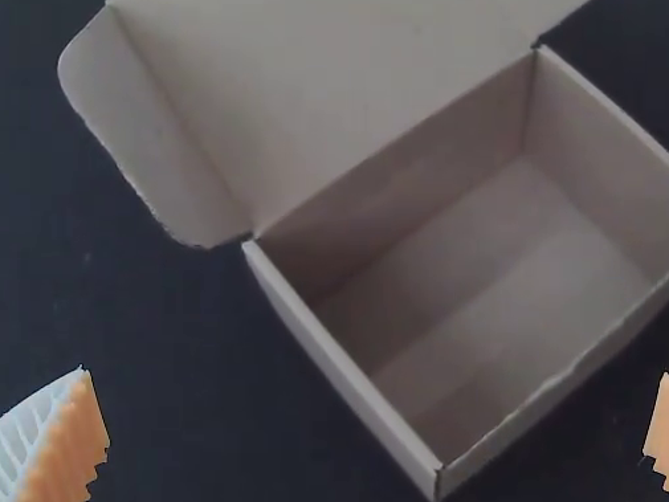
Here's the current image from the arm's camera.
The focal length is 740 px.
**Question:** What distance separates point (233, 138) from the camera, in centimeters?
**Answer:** roughly 30.6 centimetres

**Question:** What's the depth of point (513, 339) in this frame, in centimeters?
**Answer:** roughly 36.2 centimetres

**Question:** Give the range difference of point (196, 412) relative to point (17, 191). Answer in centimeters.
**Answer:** roughly -8.7 centimetres

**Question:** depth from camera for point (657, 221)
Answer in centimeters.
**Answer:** roughly 33.2 centimetres

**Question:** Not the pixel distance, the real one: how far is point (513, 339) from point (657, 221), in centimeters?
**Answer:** roughly 9.6 centimetres

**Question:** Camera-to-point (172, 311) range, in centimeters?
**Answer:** roughly 39.5 centimetres

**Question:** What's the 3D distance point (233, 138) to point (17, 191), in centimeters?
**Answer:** roughly 22.9 centimetres

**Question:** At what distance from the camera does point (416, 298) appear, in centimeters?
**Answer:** roughly 38.0 centimetres

